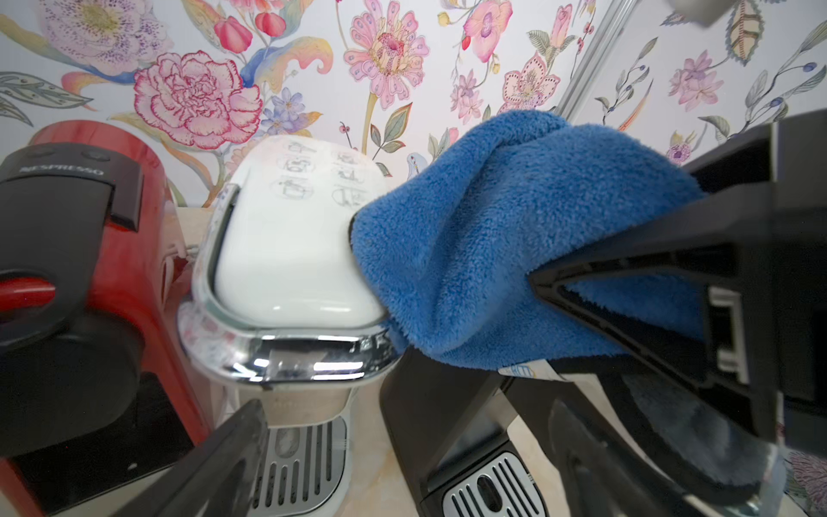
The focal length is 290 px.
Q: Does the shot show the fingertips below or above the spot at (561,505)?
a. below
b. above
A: b
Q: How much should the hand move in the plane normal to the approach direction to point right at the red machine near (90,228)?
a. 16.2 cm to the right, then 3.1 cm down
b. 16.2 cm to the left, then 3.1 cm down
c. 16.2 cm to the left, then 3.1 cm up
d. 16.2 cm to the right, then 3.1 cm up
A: c
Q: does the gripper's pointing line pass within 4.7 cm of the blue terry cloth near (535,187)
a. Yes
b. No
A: b
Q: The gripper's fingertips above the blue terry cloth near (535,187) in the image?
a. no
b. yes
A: a
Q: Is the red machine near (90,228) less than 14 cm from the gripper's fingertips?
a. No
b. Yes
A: a
